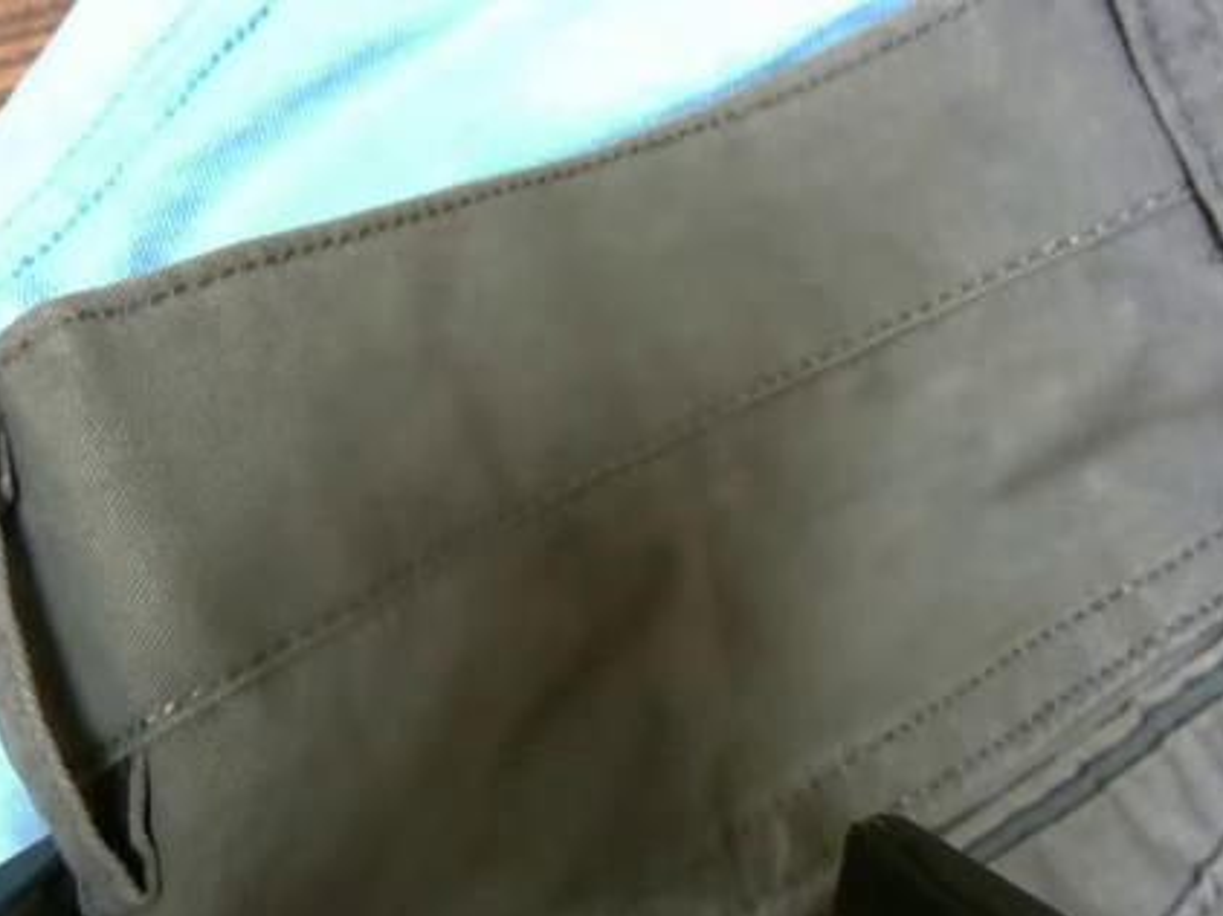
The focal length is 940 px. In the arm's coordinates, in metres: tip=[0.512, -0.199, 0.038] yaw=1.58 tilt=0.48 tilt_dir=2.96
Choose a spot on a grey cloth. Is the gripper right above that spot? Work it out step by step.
Grey cloth: pixel (783, 473)
Spot straight below the gripper: (470, 800)
Gap right in the picture ≈ 0.044 m
Gap up in the picture ≈ 0.043 m
Picture right, in the arm's axes = (cos(yaw), sin(yaw)) = (cos(1.58), sin(1.58)) = (-0.009, 1.000)
Picture up, in the arm's axes = (-sin(yaw), cos(yaw)) = (-1.000, -0.009)
Move = gap right · picture right + gap up · picture up = 0.044 · (-0.009, 1.000) + 0.043 · (-1.000, -0.009) = (-0.043, 0.044) m
Target = tip + move = (0.512, -0.199) + (-0.043, 0.044) = (0.469, -0.155) m
Distance to move = √((-0.043)² + 0.044²) = 0.062 m
Lined up (within 0.02 m)? 0.062 ≥ 0.02, so no
